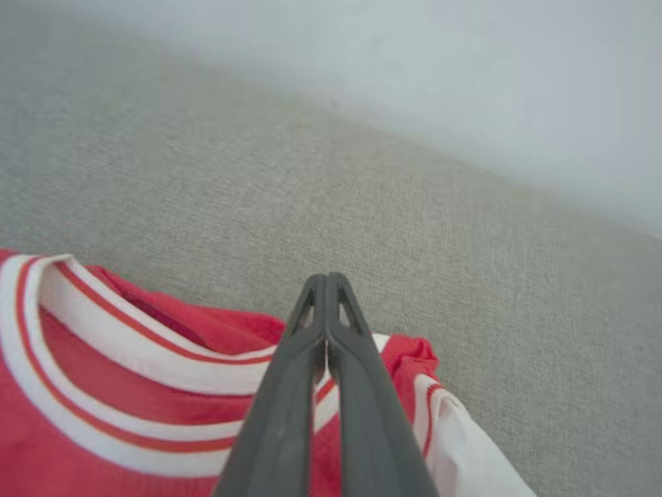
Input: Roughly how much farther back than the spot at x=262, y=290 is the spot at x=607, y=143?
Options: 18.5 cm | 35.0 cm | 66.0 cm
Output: 18.5 cm
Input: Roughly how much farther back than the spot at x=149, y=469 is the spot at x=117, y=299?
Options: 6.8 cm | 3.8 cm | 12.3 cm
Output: 3.8 cm
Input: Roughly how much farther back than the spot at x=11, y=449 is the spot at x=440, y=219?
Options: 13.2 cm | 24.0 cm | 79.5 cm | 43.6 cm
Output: 13.2 cm
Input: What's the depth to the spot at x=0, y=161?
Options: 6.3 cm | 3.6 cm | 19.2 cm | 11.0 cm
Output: 19.2 cm
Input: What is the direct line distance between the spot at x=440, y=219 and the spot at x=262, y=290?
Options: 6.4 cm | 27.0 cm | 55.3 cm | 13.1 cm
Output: 13.1 cm
